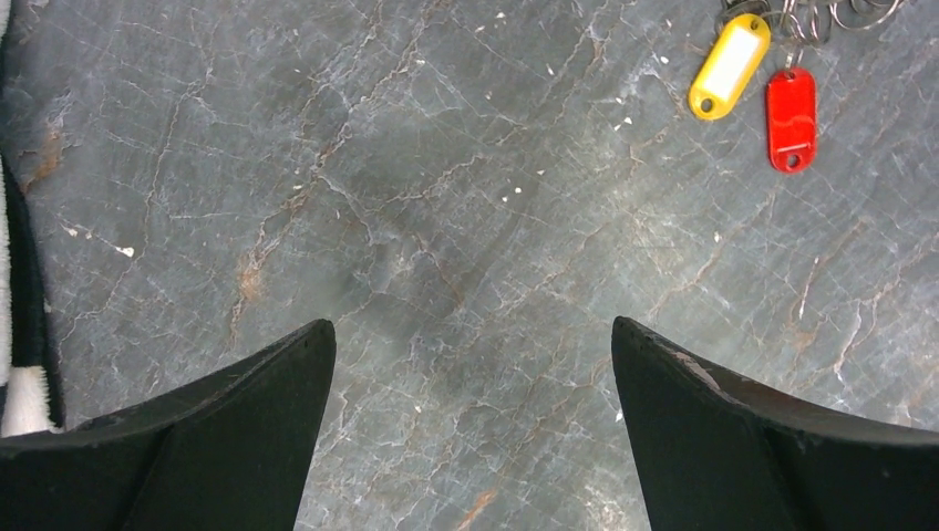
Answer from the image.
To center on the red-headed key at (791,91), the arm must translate right.
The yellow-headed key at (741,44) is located one hundred eighty-four millimetres from the end effector's fingertips.
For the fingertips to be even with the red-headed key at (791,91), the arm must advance one hundred twenty-three millimetres.
